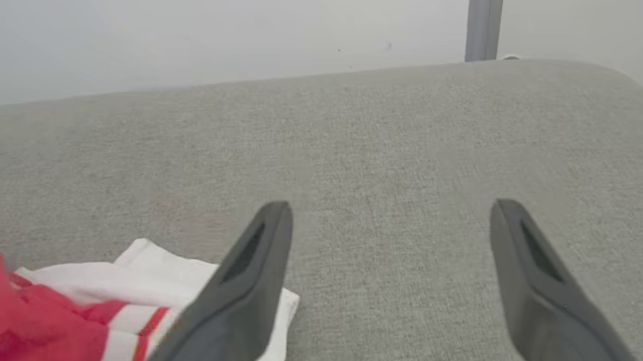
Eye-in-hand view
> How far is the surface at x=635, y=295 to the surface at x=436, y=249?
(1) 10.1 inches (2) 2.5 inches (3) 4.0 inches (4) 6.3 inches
3
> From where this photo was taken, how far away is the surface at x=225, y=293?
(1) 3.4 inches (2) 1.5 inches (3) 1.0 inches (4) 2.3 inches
1
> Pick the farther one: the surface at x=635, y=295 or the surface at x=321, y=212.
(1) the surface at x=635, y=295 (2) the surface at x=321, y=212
2
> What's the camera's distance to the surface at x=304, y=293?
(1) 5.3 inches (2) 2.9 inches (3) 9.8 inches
3
